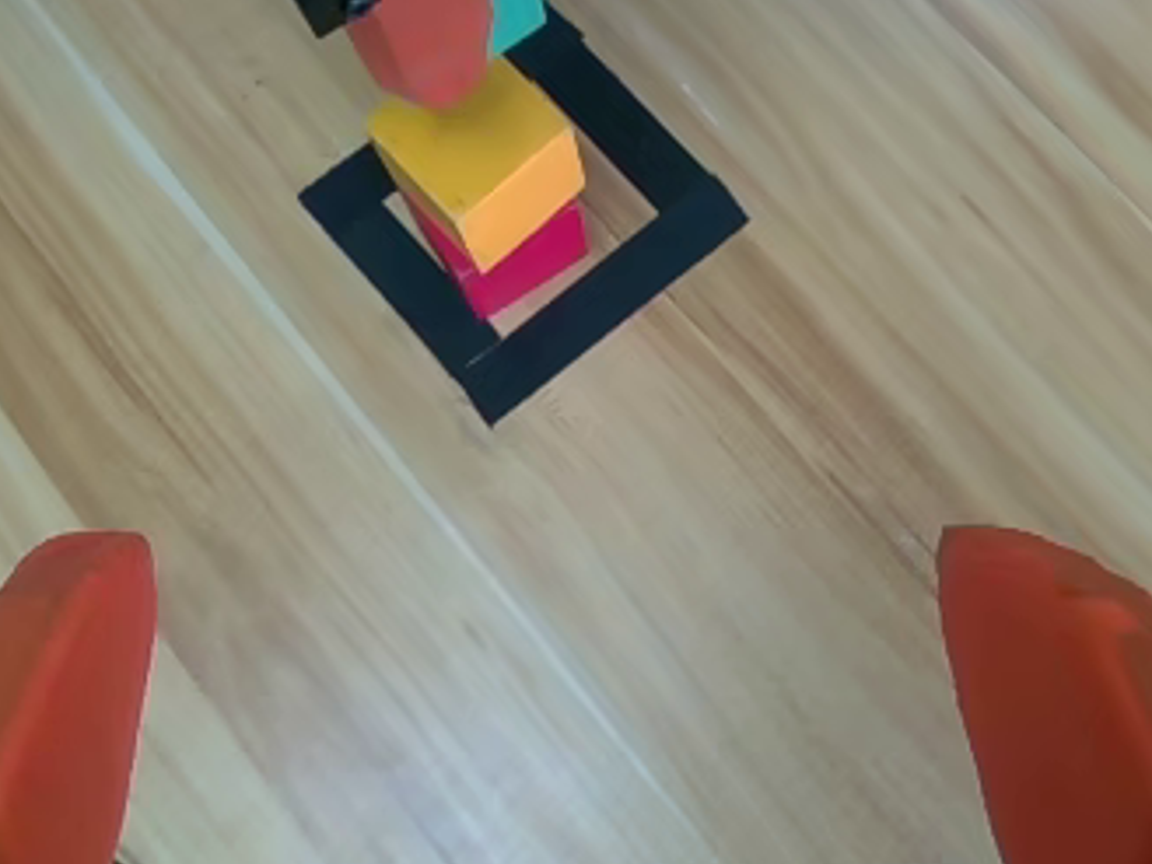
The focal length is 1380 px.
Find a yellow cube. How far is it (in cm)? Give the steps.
Location: (488, 166)
Edge pixels: (417, 207), (542, 96)
Size in pixels = √((542 − 417)² + (207 − 96)²) = 167 px
True size ≈ 4.3 cm
Depth = focal length × true size ÷ size in pixels = 1380 × 4.3 ÷ 167 = 35.5 cm
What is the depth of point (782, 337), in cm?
41.4
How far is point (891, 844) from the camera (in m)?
0.382
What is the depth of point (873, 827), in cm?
38.4
